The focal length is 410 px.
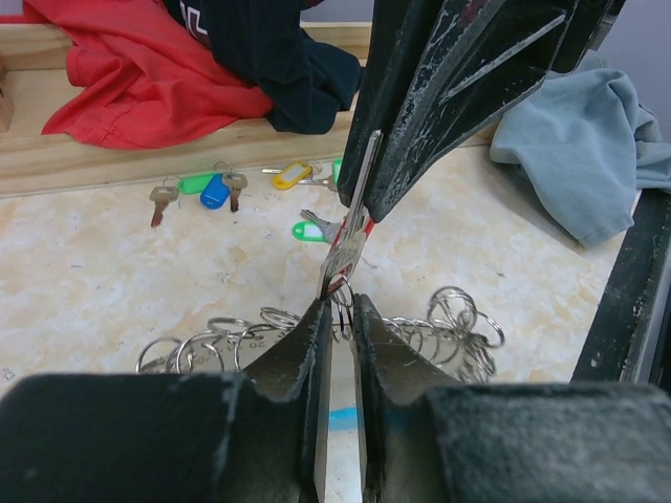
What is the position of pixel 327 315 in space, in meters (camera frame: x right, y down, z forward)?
(-0.004, 0.020, 0.126)

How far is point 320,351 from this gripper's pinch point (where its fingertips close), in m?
0.051

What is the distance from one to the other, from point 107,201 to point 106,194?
1.0 cm

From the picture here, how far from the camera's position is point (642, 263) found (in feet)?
1.405

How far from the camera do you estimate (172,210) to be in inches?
14.84

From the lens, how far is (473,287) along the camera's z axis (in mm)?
363

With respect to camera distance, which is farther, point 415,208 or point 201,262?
point 415,208

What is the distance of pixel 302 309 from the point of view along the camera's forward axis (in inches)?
12.87

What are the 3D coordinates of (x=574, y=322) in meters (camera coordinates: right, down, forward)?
(0.202, 0.061, 0.352)

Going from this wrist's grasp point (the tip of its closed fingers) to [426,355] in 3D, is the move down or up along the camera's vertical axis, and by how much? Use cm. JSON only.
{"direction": "down", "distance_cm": 6.1}

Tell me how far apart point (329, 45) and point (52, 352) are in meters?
0.439

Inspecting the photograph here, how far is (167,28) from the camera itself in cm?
41.2

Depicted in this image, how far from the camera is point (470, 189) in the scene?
45.0cm

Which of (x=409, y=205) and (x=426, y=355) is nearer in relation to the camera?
(x=426, y=355)

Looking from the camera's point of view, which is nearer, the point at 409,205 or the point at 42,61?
the point at 409,205

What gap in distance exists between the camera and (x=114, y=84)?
38.0cm

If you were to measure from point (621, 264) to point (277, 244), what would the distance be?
352 millimetres

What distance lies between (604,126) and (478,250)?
0.211 m

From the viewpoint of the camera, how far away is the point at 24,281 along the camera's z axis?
0.311 metres

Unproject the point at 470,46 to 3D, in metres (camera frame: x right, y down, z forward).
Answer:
(0.031, -0.049, 0.096)

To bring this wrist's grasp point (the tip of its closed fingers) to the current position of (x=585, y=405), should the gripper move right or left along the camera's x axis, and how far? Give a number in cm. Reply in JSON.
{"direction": "right", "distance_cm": 1.8}

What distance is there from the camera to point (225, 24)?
0.326m

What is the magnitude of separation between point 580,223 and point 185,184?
1.265ft

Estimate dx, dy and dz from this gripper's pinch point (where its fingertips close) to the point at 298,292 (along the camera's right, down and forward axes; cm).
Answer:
(-3.6, 1.4, 18.7)

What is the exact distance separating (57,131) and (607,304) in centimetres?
54.5

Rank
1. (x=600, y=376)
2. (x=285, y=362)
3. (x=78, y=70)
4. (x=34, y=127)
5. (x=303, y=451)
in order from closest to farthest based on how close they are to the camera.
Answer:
(x=303, y=451), (x=285, y=362), (x=600, y=376), (x=78, y=70), (x=34, y=127)

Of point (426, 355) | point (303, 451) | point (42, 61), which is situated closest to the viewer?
point (303, 451)
